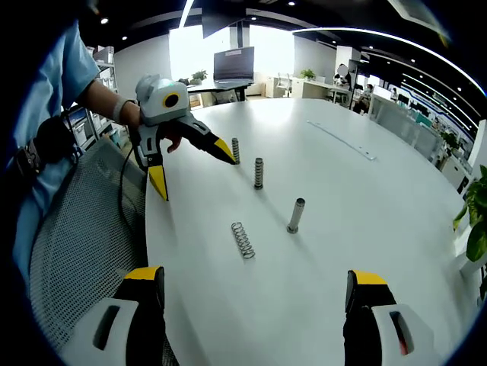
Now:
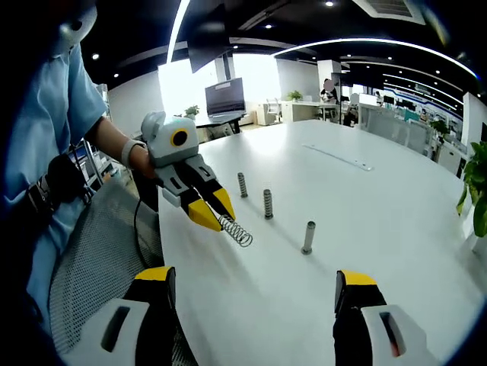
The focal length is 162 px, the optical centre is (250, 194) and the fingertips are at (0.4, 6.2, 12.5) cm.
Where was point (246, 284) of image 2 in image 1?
[226, 256]
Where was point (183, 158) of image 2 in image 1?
[173, 119]
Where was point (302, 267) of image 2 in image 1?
[287, 245]
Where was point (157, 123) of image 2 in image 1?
[151, 86]
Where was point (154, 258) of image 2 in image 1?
[137, 217]
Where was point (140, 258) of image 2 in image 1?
[122, 219]
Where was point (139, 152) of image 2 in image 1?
[130, 112]
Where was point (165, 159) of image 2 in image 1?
[155, 119]
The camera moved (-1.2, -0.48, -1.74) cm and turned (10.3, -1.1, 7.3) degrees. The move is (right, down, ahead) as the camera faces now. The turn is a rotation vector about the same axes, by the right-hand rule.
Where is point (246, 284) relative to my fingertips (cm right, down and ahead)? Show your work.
Match in image 1: (226, 256)
Lens distortion: too large to triangulate
Estimated depth ≈ 19.8 cm
Right of the camera ≈ -0.5 cm
Down from the camera ≈ 12.3 cm
Offset = (right, down, depth) - fingertips = (-0.5, 12.3, 19.8) - (0.4, 6.2, 12.5) = (-0.9, 6.1, 7.3) cm
If I closed now, would that point be between the fingertips? no
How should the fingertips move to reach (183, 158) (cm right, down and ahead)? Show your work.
Match in image 1: (173, 119)
Lens distortion: too large to triangulate
Estimated depth ≈ 23.5 cm
Right of the camera ≈ -10.5 cm
Down from the camera ≈ -5.6 cm
Offset = (right, down, depth) - fingertips = (-10.5, -5.6, 23.5) - (0.4, 6.2, 12.5) = (-10.9, -11.8, 11.0) cm
If I closed now, would that point be between the fingertips? no
